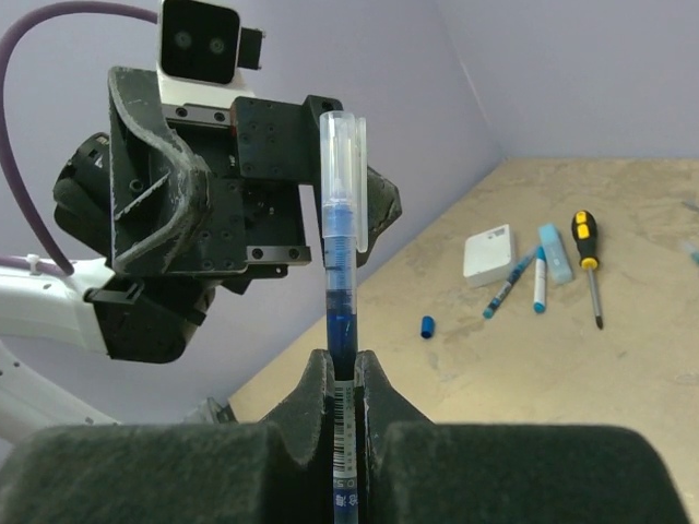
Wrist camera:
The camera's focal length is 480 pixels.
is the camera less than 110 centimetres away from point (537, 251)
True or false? true
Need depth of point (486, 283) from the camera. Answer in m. 0.661 metres
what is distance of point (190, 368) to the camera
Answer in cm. 78.5 centimetres
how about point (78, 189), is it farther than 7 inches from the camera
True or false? true
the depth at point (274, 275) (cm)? 25.3 centimetres
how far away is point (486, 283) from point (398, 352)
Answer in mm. 156 millimetres
